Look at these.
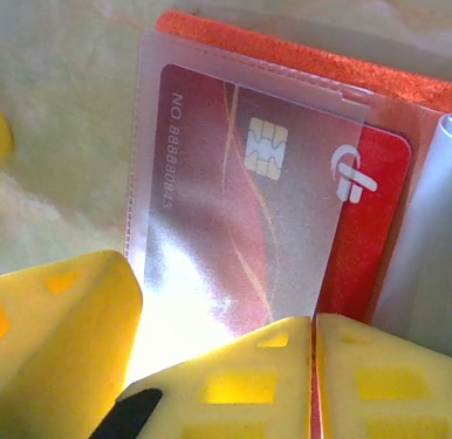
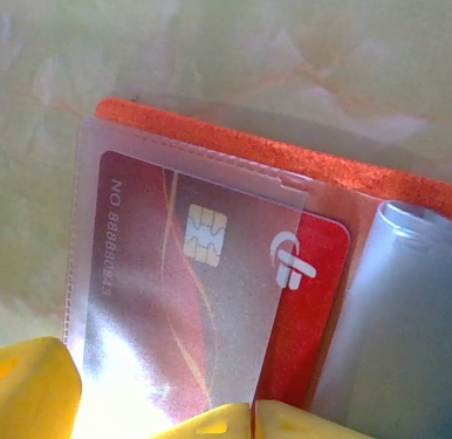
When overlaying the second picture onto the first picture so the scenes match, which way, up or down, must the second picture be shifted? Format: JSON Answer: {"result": "up"}
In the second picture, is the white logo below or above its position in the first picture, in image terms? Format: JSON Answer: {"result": "below"}
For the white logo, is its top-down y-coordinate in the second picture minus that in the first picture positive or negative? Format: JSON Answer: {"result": "positive"}
